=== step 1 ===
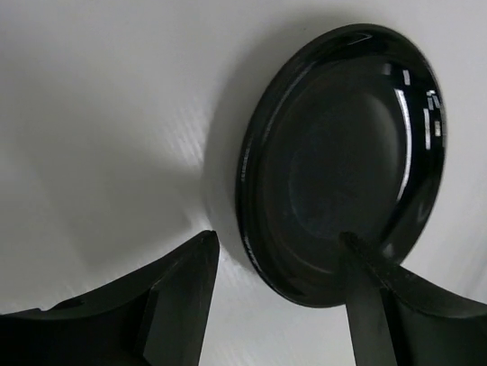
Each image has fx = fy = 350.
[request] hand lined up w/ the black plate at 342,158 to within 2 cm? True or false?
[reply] False
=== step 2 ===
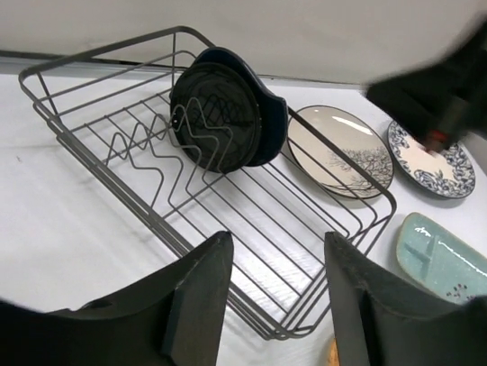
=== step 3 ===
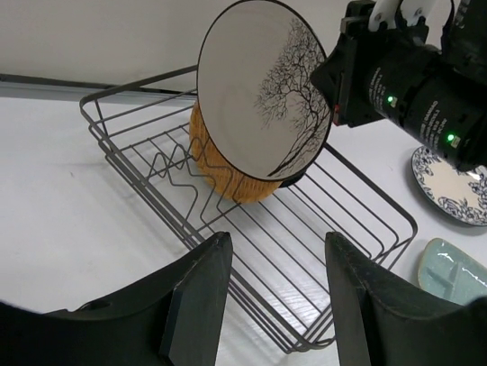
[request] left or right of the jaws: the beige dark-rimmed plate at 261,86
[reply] Left
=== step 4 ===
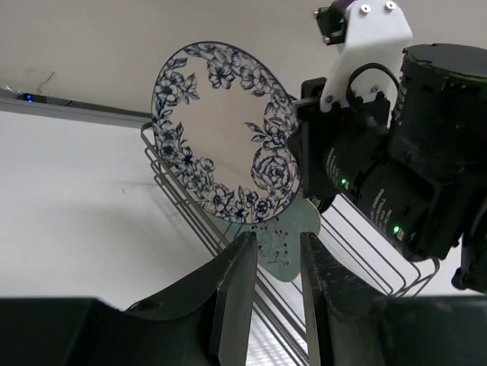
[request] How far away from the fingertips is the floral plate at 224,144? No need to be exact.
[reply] ~29 cm
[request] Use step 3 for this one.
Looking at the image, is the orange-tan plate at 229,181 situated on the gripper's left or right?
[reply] Left
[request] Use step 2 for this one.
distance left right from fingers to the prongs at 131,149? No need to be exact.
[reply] 21 cm to the left
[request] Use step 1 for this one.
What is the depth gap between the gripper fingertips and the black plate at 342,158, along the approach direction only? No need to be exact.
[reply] ~5 cm
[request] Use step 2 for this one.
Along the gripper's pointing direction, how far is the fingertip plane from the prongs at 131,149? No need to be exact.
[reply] ~28 cm
